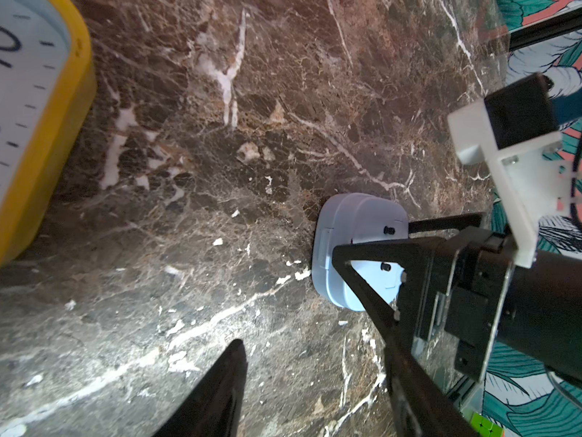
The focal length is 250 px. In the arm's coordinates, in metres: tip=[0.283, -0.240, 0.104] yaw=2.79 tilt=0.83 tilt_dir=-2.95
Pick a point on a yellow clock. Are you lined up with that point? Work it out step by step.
Yellow clock: pixel (56, 125)
Going straight down, the gripper lands at: (220, 287)
Error right in the picture ≈ -0.067 m
Error up in the picture ≈ 0.079 m
Picture right, in the arm's axes = (cos(yaw), sin(yaw)) = (cos(2.79), sin(2.79)) = (-0.939, 0.344)
Picture up, in the arm's axes = (-sin(yaw), cos(yaw)) = (-0.344, -0.939)
Move = error right × picture right + error up × picture up = -0.067 × (-0.939, 0.344) + 0.079 × (-0.344, -0.939) = (0.036, -0.097) m
Target = tip + move = (0.283, -0.240) + (0.036, -0.097) = (0.319, -0.337) m
Length of the move = √(0.036² + (-0.097)²) = 0.103 m
Lined up (within 0.02 m)? 0.103 ≥ 0.02, so no
